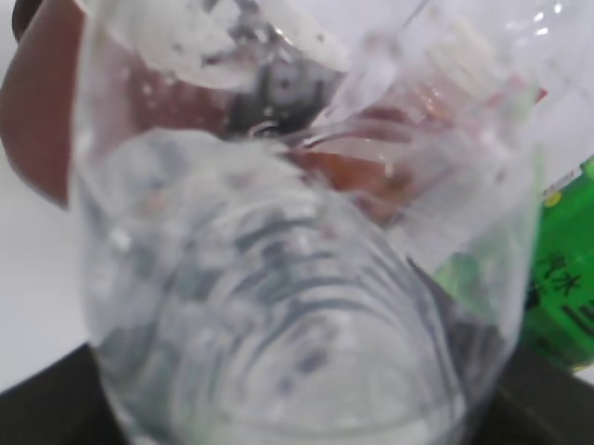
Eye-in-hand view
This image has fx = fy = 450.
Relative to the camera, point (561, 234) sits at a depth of 152 millimeters.
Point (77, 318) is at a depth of 169 millimeters.
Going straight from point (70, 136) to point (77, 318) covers 68 millimeters.
